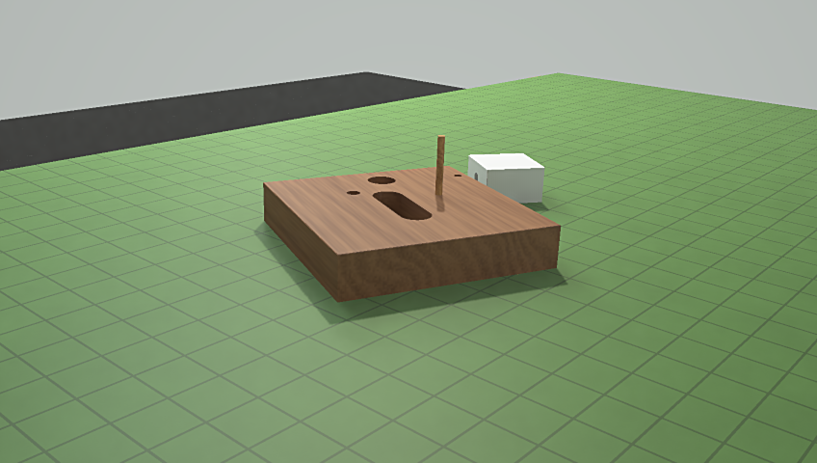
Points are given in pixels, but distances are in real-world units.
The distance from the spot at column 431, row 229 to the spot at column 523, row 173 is 24.1 cm.
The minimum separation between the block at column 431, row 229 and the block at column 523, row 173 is 3.3 cm.
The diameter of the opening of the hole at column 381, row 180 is 2.9 cm.
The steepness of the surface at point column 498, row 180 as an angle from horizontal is 90 degrees.
